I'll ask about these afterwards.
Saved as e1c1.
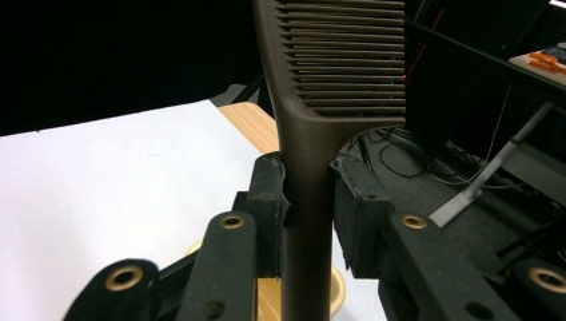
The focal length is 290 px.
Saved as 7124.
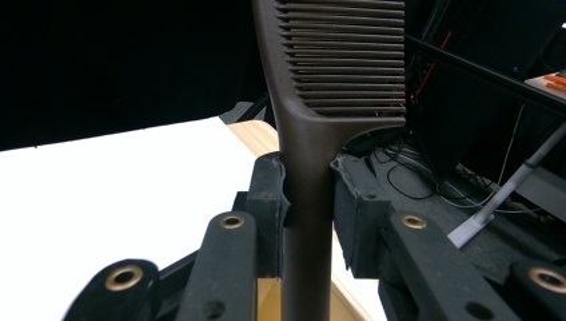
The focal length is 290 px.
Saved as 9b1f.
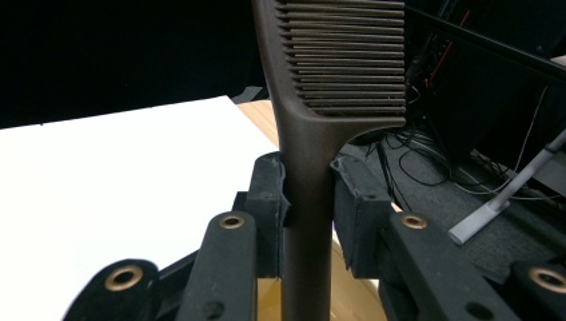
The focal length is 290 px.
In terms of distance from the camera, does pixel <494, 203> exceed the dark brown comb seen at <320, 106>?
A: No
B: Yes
B: Yes
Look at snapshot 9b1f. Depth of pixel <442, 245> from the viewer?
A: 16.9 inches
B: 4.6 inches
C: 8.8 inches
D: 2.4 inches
D: 2.4 inches
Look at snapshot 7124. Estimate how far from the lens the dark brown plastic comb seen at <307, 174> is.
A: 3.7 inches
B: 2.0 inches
A: 3.7 inches
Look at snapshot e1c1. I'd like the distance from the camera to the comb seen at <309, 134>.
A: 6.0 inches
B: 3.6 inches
B: 3.6 inches
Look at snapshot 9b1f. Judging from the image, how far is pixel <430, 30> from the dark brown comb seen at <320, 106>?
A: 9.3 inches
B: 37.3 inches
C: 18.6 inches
B: 37.3 inches
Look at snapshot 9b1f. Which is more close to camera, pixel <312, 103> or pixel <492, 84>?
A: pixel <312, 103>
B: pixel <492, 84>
A: pixel <312, 103>
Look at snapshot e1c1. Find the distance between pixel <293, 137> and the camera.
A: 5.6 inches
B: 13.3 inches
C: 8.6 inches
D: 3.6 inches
D: 3.6 inches
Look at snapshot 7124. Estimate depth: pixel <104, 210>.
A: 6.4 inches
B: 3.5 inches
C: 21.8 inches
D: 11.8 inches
D: 11.8 inches
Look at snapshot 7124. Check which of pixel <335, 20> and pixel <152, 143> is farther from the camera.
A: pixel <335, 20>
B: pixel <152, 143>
B: pixel <152, 143>
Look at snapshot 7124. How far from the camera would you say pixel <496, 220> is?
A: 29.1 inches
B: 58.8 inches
B: 58.8 inches
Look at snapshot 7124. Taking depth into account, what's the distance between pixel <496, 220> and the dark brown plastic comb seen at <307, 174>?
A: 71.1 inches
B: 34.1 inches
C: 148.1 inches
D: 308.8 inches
A: 71.1 inches
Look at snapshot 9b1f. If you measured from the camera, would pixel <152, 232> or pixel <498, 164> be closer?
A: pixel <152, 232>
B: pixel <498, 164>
A: pixel <152, 232>
